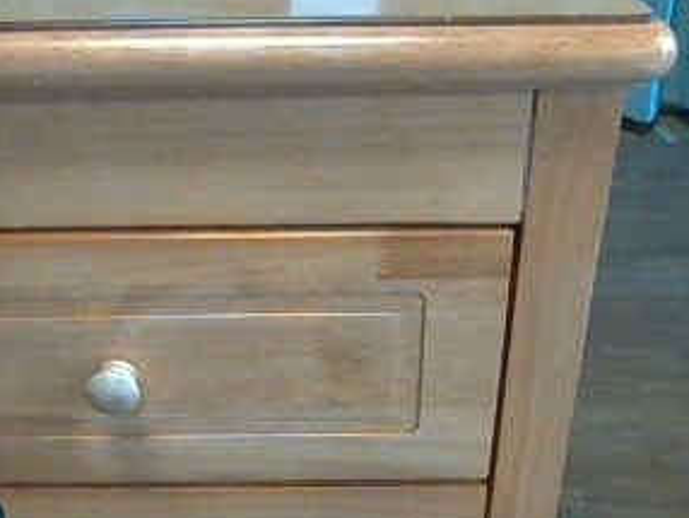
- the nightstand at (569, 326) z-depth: 0.46 metres.
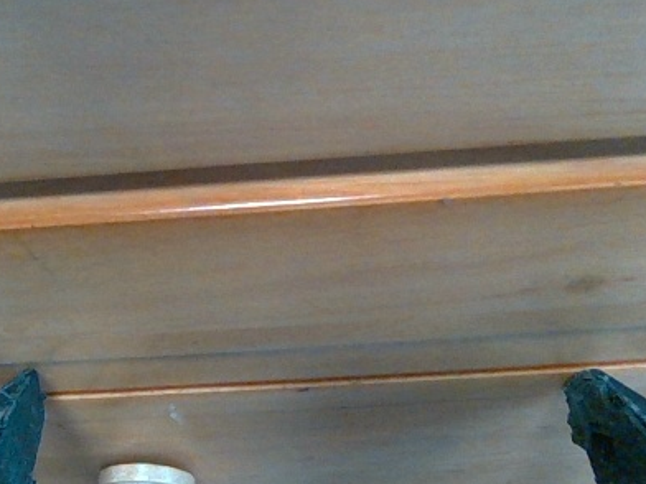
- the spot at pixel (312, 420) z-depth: 0.11 metres.
